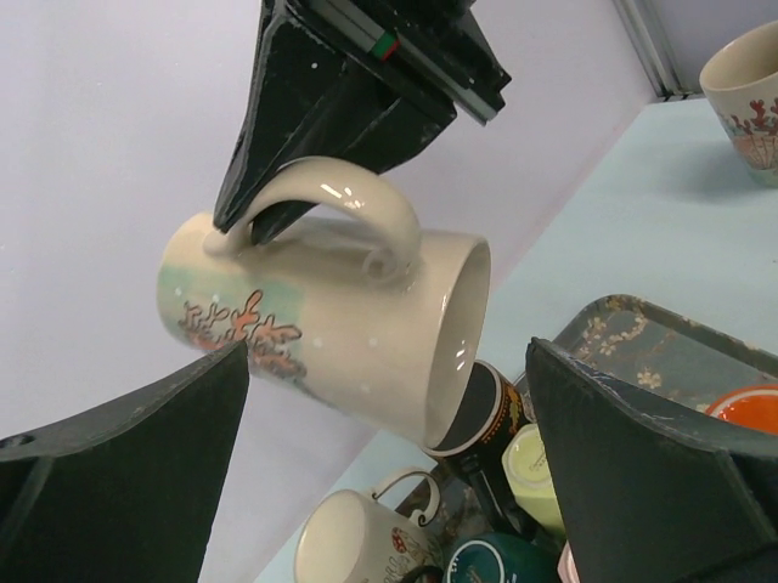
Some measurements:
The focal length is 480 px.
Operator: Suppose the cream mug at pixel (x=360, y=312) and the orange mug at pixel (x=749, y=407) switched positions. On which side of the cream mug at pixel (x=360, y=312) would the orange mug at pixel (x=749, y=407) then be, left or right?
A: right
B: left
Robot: B: left
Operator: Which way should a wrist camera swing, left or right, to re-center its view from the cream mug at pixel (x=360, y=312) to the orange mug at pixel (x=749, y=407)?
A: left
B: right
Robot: B: right
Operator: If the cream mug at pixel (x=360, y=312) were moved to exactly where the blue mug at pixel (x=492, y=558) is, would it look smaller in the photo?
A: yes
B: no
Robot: A: yes
